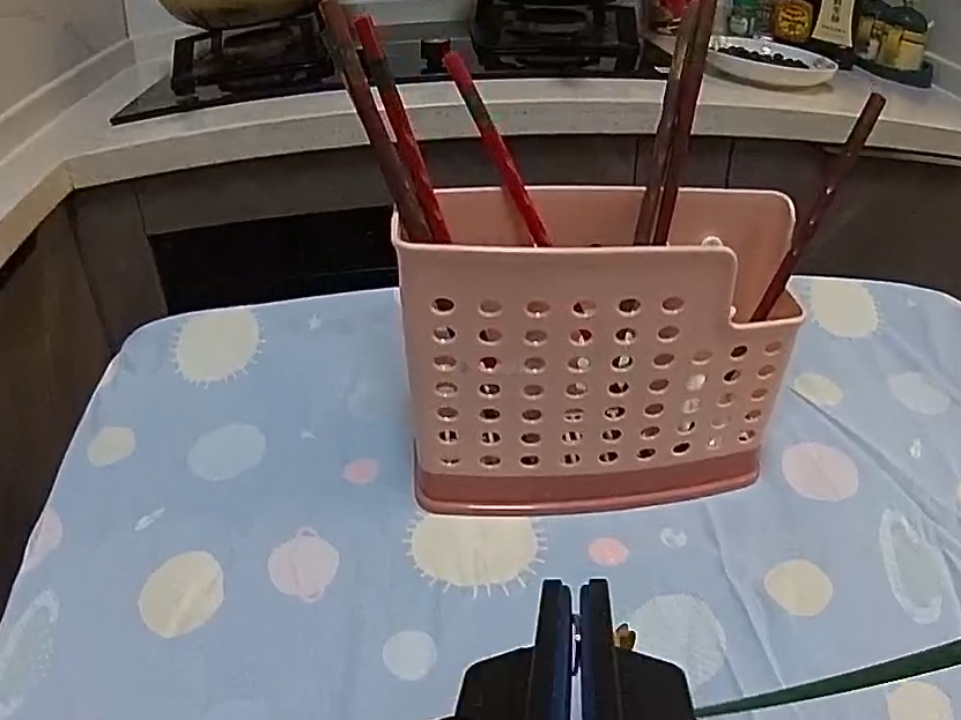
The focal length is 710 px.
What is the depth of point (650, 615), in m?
0.31
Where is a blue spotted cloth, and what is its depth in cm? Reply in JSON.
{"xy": [236, 589], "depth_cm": 30.0}
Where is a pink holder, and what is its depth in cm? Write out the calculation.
Location: (570, 380)
Edges: (406, 352), (793, 344)
Span in pixels = √((793 - 406)² + (352 - 344)²) = 387 px
True span ≈ 17.7 cm
Depth = focal length × true span / span in pixels = 710 × 17.7 / 387 = 32.5 cm
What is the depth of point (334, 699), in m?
0.27
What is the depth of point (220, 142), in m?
0.67
